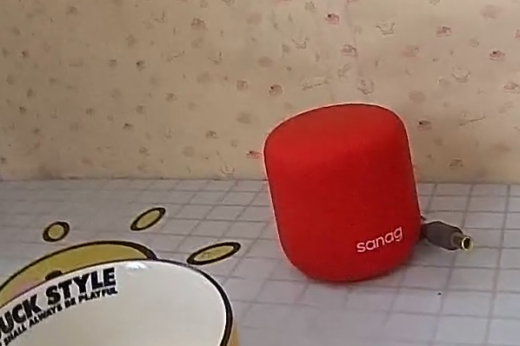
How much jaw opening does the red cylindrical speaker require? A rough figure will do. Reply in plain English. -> 8 cm
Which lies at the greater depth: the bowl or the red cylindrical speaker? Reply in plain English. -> The farther one is the red cylindrical speaker.
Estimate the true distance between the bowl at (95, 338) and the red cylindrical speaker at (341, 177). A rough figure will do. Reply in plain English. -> ~14 cm
